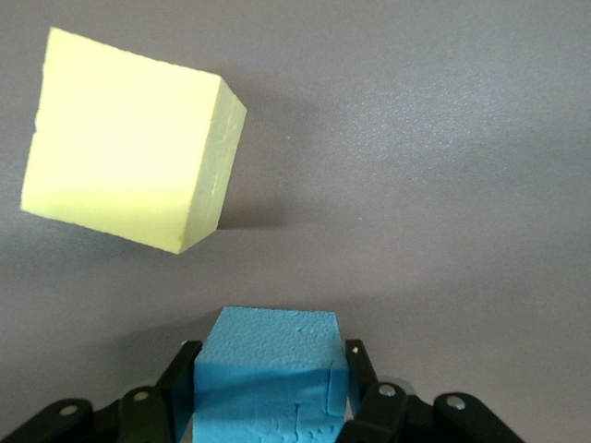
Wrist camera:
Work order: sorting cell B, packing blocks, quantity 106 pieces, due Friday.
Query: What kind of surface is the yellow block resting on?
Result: A plain grey surface
Query: In the actual world, the point at (160, 103) is how far from the blue block at (272, 337)? A rough figure will do. Don't use digits.
Result: ten centimetres
Query: Are the camera and the point at (54, 385) less than 30 centimetres apart?
Result: yes
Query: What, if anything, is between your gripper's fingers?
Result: A blue block is between the gripper's fingers.
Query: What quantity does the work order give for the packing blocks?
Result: 106 pieces
Query: If I'm looking through this camera, how far away is the point at (482, 372)? A rough figure will do. Don't use digits.
Result: nineteen centimetres
Query: Depth estimate for the yellow block at (129, 138), please. A rough figure will do. Don't use digits.
Result: twelve centimetres
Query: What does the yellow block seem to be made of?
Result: Foam
